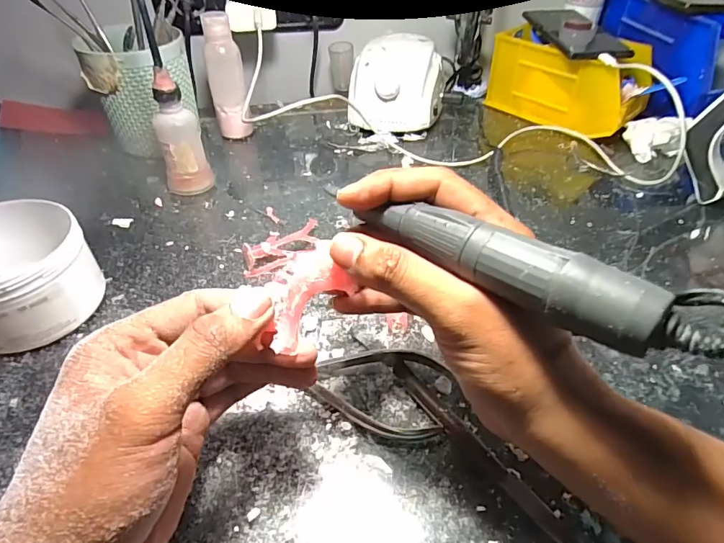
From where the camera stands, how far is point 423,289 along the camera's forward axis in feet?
0.63

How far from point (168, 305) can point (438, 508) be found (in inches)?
6.63

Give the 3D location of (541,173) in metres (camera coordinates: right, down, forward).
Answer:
(0.192, -0.105, 0.483)

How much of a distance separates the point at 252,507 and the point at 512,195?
356 millimetres

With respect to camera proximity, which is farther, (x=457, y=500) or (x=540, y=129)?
(x=540, y=129)

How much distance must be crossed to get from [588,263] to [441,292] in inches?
2.22

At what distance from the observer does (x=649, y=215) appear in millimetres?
433

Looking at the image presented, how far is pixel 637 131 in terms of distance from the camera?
509 mm

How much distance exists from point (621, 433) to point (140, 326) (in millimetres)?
206

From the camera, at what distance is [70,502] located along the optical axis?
0.15 meters

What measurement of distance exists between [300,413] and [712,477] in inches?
7.92

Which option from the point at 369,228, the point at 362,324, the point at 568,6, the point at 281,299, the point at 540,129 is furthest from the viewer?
the point at 568,6

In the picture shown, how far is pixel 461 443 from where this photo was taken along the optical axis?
0.26m

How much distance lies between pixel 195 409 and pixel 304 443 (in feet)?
0.23

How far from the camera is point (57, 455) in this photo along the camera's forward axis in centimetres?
15.8

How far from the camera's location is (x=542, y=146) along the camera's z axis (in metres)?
0.53

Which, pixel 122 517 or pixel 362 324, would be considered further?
pixel 362 324

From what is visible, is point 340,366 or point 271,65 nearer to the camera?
point 340,366

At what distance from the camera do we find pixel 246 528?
0.23 m

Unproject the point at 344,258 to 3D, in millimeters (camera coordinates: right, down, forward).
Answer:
(-8, -6, 209)

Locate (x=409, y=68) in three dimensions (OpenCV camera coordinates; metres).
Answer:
(0.055, -0.231, 0.519)

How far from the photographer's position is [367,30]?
59.1 centimetres

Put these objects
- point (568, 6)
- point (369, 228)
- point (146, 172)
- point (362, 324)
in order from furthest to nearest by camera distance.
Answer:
point (568, 6) → point (146, 172) → point (362, 324) → point (369, 228)
